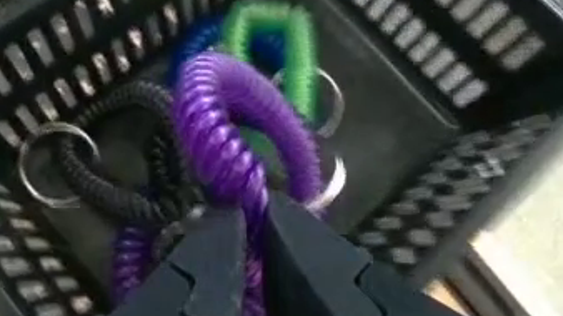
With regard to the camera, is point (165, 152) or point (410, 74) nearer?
point (165, 152)

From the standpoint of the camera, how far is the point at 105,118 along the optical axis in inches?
6.77

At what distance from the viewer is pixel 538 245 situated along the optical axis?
1.27 meters

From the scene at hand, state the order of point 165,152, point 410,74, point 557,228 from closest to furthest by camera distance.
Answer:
point 165,152
point 410,74
point 557,228

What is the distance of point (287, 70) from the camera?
168 mm

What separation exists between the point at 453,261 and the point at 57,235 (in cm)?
11.0

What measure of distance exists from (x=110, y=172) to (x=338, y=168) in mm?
73

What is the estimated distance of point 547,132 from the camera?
0.15 meters

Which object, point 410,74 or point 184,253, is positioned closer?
point 184,253

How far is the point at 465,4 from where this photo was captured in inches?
6.62

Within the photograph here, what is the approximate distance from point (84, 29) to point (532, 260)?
1287mm

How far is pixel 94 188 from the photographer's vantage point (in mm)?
162

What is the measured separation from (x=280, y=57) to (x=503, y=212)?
0.08m

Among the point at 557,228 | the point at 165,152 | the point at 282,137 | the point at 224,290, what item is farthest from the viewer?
the point at 557,228

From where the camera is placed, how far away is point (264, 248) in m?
0.10

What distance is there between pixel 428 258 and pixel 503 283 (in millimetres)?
167

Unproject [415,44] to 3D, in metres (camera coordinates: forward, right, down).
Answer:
(0.187, 0.044, -0.038)

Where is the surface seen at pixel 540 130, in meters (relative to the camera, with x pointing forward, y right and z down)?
(0.150, 0.067, -0.007)

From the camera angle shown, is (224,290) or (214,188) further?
(214,188)

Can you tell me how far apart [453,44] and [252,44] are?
0.06 m

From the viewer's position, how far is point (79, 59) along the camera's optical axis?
147 millimetres

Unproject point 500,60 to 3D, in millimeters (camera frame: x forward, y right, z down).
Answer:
(171, 65, -30)

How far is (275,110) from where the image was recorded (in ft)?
0.45
